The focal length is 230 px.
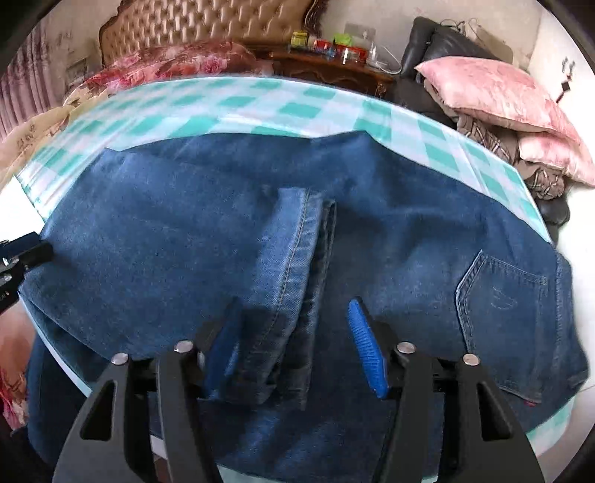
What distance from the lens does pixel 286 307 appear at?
123 millimetres

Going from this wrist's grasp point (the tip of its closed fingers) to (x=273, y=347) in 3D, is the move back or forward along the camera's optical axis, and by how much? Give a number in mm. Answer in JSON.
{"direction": "back", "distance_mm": 24}

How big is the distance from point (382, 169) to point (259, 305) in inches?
6.34

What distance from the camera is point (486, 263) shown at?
0.498 ft

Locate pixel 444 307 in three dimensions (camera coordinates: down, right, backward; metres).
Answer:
(0.042, 0.100, -0.130)

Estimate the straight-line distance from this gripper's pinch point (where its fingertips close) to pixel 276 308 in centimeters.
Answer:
1.5

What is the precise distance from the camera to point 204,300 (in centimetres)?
12.6

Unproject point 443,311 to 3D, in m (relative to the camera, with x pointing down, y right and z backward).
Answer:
(0.044, 0.098, -0.129)

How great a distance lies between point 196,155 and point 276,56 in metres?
0.97

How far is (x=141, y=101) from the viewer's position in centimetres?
35.7

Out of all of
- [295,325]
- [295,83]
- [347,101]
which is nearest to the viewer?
[295,325]

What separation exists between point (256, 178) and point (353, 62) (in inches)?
42.53

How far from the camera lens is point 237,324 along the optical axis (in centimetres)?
10.6

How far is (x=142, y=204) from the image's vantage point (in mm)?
159

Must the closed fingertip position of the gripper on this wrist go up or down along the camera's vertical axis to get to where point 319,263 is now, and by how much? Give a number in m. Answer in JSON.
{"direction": "up", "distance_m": 0.026}

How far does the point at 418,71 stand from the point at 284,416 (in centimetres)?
120.9

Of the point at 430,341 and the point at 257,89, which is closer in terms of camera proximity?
the point at 430,341

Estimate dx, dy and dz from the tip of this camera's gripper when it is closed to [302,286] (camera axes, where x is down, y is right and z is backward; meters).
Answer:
(-0.013, 0.001, 0.000)

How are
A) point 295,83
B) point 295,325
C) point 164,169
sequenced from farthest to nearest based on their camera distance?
point 295,83
point 164,169
point 295,325

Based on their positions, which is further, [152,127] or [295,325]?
[152,127]

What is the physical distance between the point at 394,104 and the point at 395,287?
438mm

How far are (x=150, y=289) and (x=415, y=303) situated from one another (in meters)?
0.17

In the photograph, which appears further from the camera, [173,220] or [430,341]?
[173,220]

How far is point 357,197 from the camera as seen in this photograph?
0.584 ft

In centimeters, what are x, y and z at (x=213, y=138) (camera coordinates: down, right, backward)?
(-10.9, -8.7, -20.2)

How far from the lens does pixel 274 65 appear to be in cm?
80.9

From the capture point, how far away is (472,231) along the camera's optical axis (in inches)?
6.72
